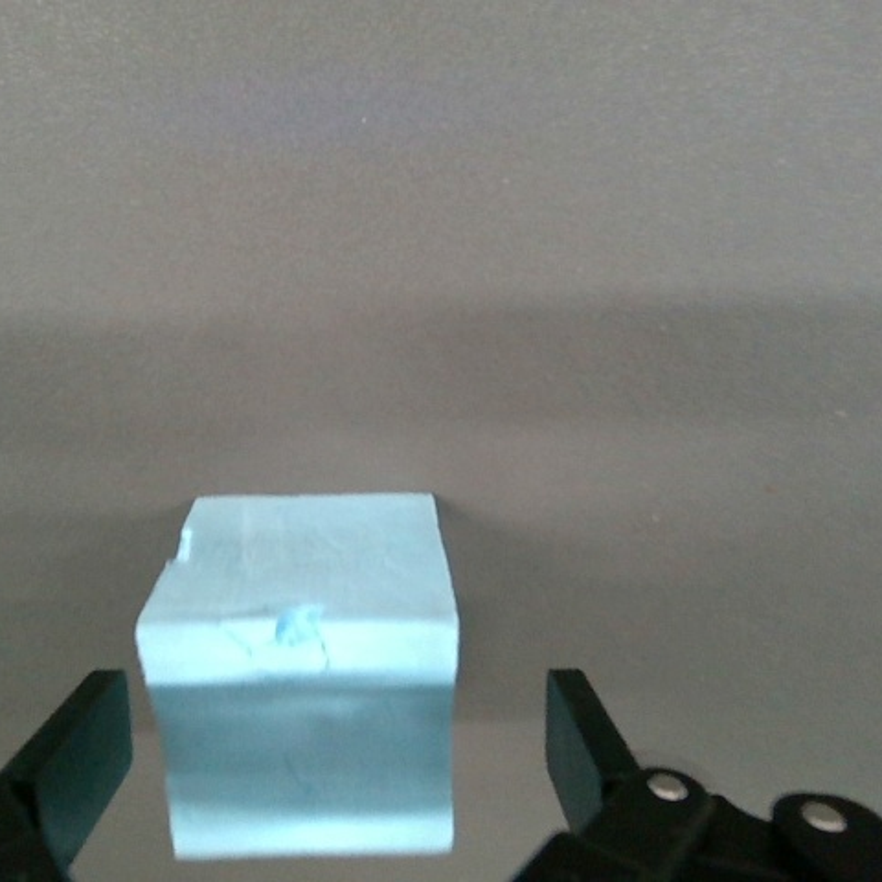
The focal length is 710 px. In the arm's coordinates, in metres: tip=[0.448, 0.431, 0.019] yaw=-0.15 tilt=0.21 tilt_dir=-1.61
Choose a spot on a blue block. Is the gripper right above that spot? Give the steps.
Blue block: at (304, 671)
Going straight down, the gripper lands at: (323, 702)
Gap right in the image ≈ -0.002 m
Gap up in the image ≈ 0.024 m
Image right, in the arm's axes = (cos(yaw), sin(yaw)) = (cos(-0.15), sin(-0.15)) = (0.989, -0.149)
Image up, in the arm's axes = (-sin(yaw), cos(yaw)) = (0.149, 0.989)
Move = gap right × image right + gap up × image up = -0.002 × (0.989, -0.149) + 0.024 × (0.149, 0.989) = (0.002, 0.024) m
Goal = tip + move = (0.448, 0.431) + (0.002, 0.024) = (0.450, 0.455) m
Distance to move = √(0.002² + 0.024²) = 0.024 m
Lined up (within 0.02 m)? 0.024 ≥ 0.02, so no
